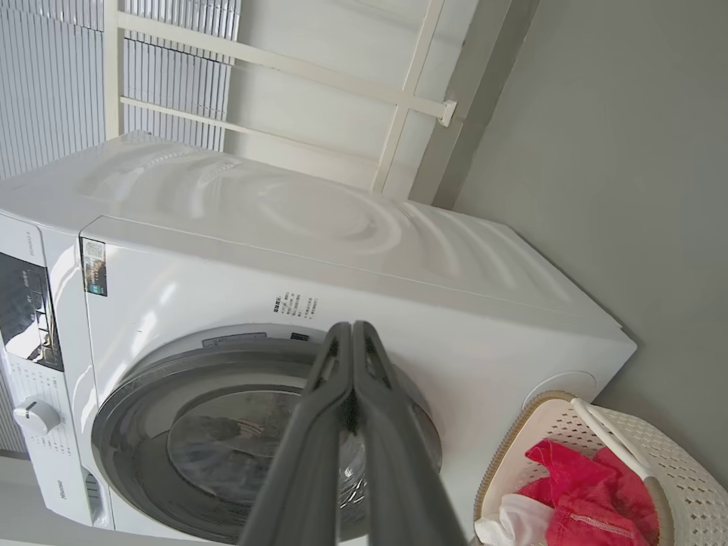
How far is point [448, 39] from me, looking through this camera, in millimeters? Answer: 1071 millimeters
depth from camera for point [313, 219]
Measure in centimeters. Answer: 53.7 centimeters
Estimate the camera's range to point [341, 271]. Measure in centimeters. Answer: 42.7 centimeters
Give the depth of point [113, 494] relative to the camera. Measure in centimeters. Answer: 52.9 centimeters
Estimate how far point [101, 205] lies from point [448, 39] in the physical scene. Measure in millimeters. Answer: 1048 millimeters
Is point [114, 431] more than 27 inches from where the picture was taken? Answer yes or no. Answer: No
